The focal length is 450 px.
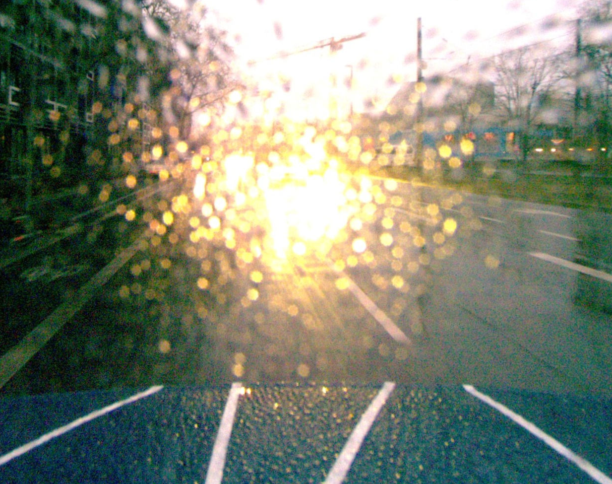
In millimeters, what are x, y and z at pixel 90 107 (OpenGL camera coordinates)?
(-20737, 12560, -39336)

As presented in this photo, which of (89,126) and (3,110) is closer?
(3,110)

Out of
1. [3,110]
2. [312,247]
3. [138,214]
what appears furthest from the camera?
[3,110]

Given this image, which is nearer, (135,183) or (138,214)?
(138,214)

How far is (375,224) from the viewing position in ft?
36.4

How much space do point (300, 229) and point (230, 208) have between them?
4.55 m

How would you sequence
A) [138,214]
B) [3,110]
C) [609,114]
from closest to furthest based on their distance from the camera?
[138,214] → [3,110] → [609,114]

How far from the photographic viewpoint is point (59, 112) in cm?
3057

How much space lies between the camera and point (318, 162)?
36.6 m

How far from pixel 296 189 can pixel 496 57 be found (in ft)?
168

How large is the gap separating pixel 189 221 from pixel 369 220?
4.61 metres

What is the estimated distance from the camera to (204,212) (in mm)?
13529

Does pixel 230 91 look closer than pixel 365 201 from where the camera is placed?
No

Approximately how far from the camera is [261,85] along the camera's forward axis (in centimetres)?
5060

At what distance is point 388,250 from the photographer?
8317 millimetres

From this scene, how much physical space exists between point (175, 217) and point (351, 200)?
6.94 meters

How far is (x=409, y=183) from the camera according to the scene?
943 inches

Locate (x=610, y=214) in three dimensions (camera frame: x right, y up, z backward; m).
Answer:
(7.14, 0.79, -12.09)

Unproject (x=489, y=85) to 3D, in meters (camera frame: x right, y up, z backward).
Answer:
(23.76, 20.73, -61.15)

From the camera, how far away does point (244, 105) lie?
51.3 metres

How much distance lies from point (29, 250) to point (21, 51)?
76.4ft

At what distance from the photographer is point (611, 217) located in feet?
39.4

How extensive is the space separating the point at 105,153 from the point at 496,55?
52.3 metres
